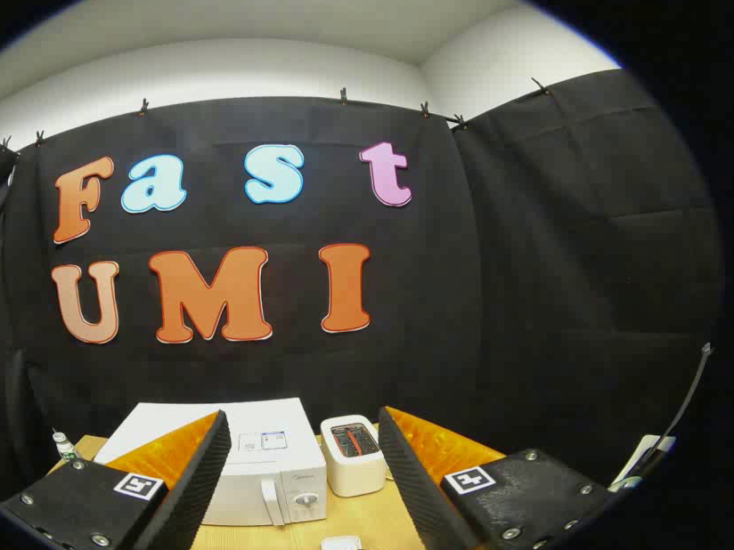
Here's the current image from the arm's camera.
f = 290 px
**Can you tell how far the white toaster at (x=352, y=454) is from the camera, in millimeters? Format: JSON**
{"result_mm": 470}

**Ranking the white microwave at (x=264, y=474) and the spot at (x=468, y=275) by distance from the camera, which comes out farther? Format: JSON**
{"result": "spot at (x=468, y=275)"}

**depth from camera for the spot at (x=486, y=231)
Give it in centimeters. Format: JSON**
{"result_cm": 101.2}

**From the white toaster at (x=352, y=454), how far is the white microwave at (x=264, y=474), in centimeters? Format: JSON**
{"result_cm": 21.6}

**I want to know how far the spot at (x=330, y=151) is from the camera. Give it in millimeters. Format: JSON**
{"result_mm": 868}

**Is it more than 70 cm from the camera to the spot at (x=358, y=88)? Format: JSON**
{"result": true}

